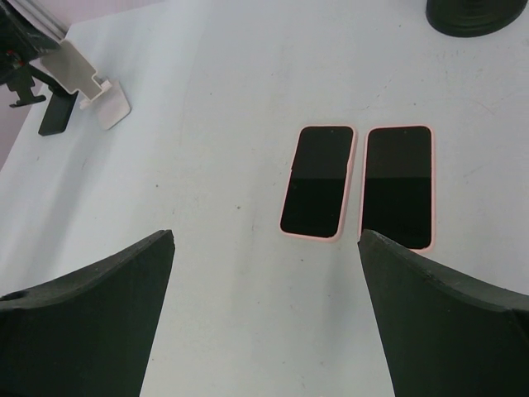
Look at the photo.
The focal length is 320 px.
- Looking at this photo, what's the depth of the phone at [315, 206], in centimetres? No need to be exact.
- 38 centimetres
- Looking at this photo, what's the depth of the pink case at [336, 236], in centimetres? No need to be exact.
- 36 centimetres
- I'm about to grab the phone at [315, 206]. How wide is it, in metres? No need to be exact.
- 0.07 metres
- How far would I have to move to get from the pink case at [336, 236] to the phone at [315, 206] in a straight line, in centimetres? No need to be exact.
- 4 centimetres
